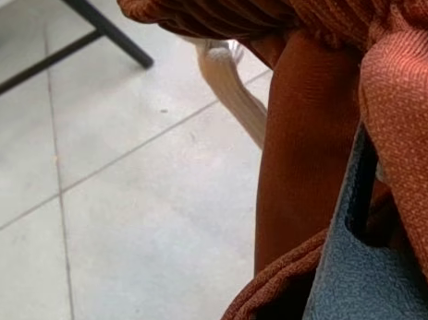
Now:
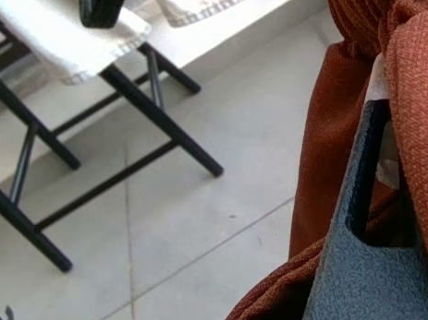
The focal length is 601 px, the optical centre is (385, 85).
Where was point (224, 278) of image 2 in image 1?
[156, 173]
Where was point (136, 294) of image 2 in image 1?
[64, 187]
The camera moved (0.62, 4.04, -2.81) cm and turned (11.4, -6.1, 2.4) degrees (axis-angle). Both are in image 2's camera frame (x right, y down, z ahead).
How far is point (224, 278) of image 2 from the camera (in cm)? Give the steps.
In image 1: (156, 173)
Lens distortion: small
Corrected for the turn = (156, 173) rotated by (-11.4, 6.1, -2.4) degrees = (224, 304)
Disparity in y = 304 - 278 = 26 px
Pixels from centre = 304 - 85 = 219 px
Depth = (focal length * move down - pixels from centre * move ahead) / disparity = (601 * 4.04 - 219 * (-2.81)) / 26 = (2428.04 - (-615.39)) / 26 = 3043.43 / 26 = 117.1 cm
